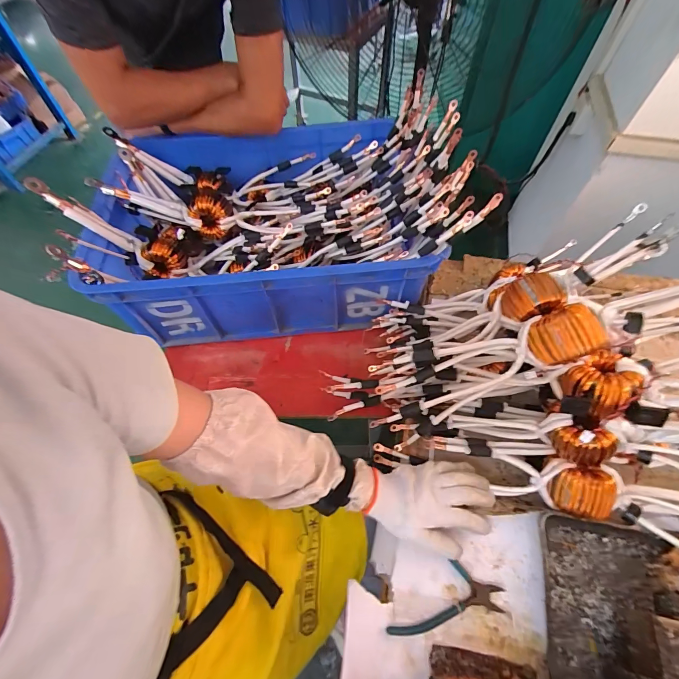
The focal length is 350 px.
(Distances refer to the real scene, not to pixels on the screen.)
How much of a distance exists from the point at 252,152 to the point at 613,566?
37.44 inches

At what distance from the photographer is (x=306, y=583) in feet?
1.621

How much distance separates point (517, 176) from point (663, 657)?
1721mm

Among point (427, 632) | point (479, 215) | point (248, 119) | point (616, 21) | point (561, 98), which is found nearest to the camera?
point (427, 632)

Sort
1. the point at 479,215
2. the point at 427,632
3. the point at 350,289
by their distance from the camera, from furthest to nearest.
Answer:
the point at 350,289, the point at 479,215, the point at 427,632

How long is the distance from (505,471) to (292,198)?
2.206 feet

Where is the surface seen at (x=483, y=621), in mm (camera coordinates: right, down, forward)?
(179, 351, 430)

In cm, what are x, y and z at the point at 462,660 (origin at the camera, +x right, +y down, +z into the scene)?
(14.5, 37.8, 40.8)

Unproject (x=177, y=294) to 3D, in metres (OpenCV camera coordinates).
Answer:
(-0.268, -0.075, 0.572)

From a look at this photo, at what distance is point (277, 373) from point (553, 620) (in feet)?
1.788

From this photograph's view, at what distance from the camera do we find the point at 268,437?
0.365 metres

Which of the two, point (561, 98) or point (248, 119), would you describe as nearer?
point (248, 119)

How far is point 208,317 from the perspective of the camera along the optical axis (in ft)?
2.174

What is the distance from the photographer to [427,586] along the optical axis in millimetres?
450

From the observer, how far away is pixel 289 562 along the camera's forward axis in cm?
47.9

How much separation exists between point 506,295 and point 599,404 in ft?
0.599

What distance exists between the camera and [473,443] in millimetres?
507

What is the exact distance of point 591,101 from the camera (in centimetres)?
111.0

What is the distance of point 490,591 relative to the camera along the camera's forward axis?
44.3 centimetres

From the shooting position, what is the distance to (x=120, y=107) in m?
0.631

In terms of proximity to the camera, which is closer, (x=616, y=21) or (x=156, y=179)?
(x=156, y=179)

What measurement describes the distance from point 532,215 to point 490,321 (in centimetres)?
139.4
